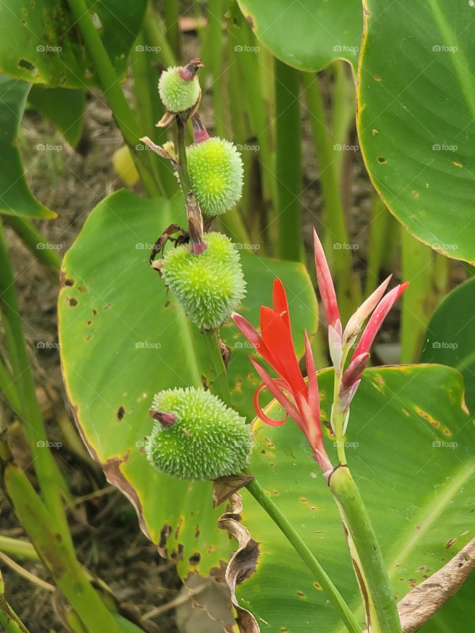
i need the depth for the green spiky seed pod near <198, 436>
=> Roughly 0.284 metres.
0.16 metres — is the red petal near <282, 348> closer than that to the camera?
=> No.
Camera-wise, the pink and white bud near <325, 283> or the point at <418, 526>, which is closer?
=> The pink and white bud near <325, 283>.
distance from camera to the point at <217, 453>?
=> Roughly 0.283 metres.
Distance of the point at <178, 271> from the lens?
=> Roughly 0.292 metres.
For this image, determine the depth of the point at <226, 460>.
=> Roughly 0.286 metres.
How far is the point at <217, 453> to the green spiky seed pod near <198, 436>?
=> Roughly 0.007 metres.
